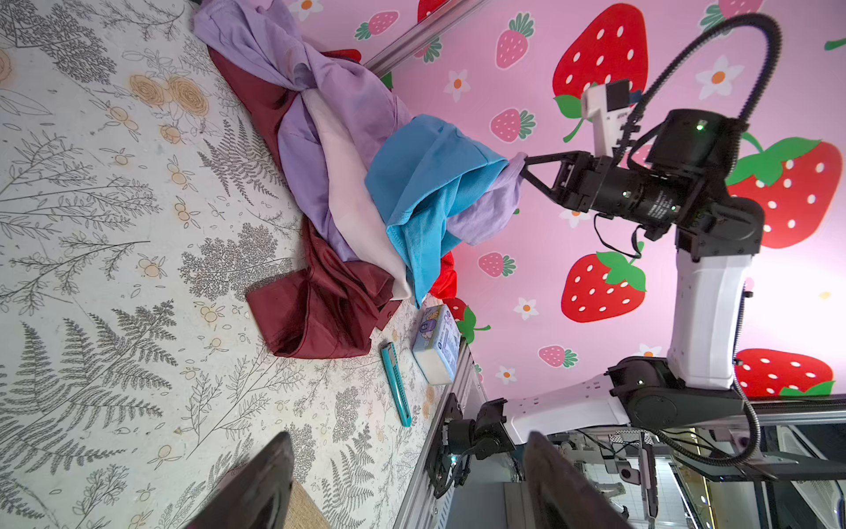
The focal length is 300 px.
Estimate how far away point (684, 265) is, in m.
0.365
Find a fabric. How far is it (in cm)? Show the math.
Pixel: (359, 223)
Opposite edges: (307, 89), (378, 266)
Size in the image = √((378 − 307)² + (266 − 89)²) = 191 px
Actual size ≈ 24.9 cm
Depth = focal length × actual size / size in the image = 300 × 24.9 / 191 = 39.1 cm
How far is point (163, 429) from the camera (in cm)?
24.0
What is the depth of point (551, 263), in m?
0.732
